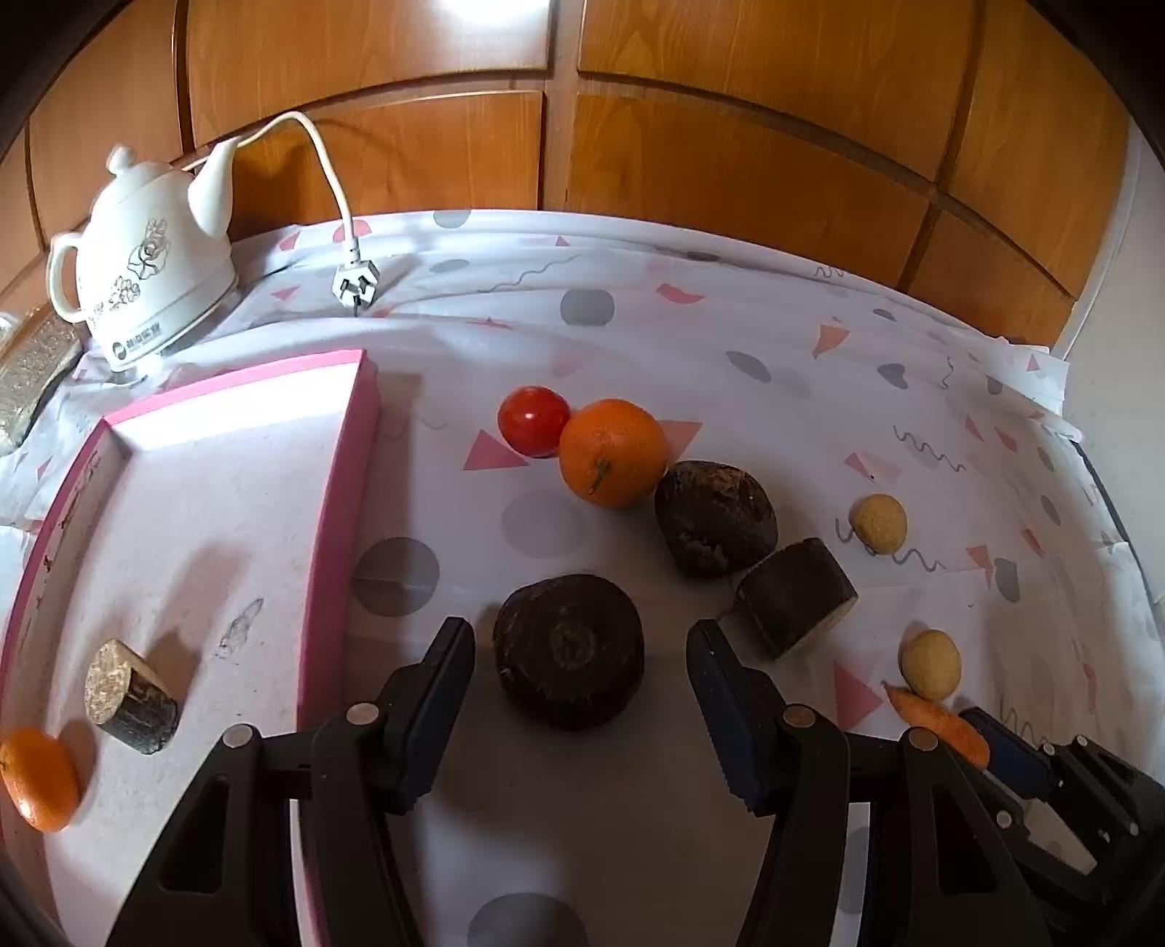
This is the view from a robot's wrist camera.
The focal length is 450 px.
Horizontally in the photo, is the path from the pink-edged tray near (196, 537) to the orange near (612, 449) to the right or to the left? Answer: right
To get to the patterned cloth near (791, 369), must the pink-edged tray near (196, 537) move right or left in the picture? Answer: right
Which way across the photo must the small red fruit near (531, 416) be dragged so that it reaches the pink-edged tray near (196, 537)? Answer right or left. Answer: left
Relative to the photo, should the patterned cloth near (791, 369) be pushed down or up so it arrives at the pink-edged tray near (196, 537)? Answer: down
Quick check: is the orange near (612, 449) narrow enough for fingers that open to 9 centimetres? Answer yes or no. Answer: yes
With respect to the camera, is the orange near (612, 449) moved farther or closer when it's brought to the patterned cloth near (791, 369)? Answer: farther
